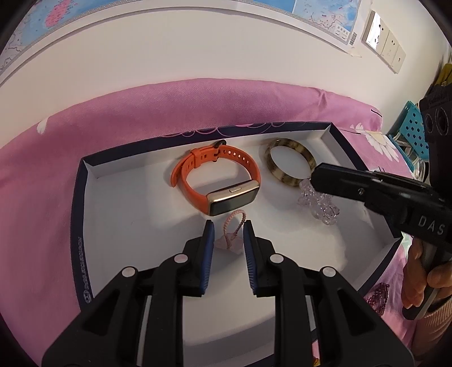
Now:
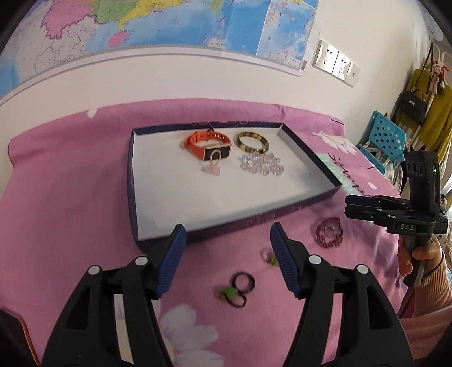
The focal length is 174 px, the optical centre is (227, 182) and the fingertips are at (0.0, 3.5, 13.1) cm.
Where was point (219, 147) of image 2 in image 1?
[238, 194]
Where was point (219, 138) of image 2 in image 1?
[236, 157]
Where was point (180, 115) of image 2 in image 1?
[170, 111]
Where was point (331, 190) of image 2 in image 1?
[391, 248]
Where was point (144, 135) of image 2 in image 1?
[104, 163]
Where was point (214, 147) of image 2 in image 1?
[229, 195]
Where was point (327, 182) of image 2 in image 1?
[386, 232]
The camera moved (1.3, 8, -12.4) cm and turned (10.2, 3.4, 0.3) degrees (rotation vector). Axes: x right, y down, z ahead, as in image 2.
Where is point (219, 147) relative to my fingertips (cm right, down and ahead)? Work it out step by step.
Same point in image 1: (238, 194)
Lens distortion: small
With the camera's turn undone = (238, 194) rotated by (-10.2, -3.4, -0.3) degrees = (228, 226)
Parallax in y = 226 − 147 = 79 px
Pixels from centre = 226 − 182 = 44 px
Depth = (focal length × move down − pixels from centre × move ahead) ÷ parallax = (174 × 8 − 44 × (-12.4)) ÷ 79 = (1392 − (-545.6)) ÷ 79 = 1937.6 ÷ 79 = 24.5 cm
Right of the camera = (x − centre x) × depth ÷ focal length = (219 − 227) × 24.5 ÷ 174 = -1.1 cm
Down from the camera = (y − centre y) × depth ÷ focal length = (147 − 182) × 24.5 ÷ 174 = -4.9 cm
From the fingertips = (right, down, depth) − fingertips = (-1.1, -4.9, 24.5) − (0.0, 3.5, 13.1) = (-1.1, -8.4, 11.4) cm
Between the fingers? no
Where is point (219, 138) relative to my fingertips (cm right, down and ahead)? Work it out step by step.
Same point in image 1: (236, 157)
Lens distortion: small
With the camera's turn undone = (236, 157) rotated by (-10.2, -3.4, -0.3) degrees = (226, 188)
Parallax in y = 188 − 138 = 50 px
Pixels from centre = 188 − 182 = 6 px
Depth = (focal length × move down − pixels from centre × move ahead) ÷ parallax = (174 × 8 − 6 × (-12.4)) ÷ 50 = (1392 − (-74.4)) ÷ 50 = 1466.4 ÷ 50 = 29.3 cm
Right of the camera ≈ -1.4 cm
Down from the camera ≈ -7.6 cm
From the fingertips = (right, down, depth) − fingertips = (-1.4, -7.6, 29.3) − (0.0, 3.5, 13.1) = (-1.4, -11.1, 16.2) cm
Between the fingers? no
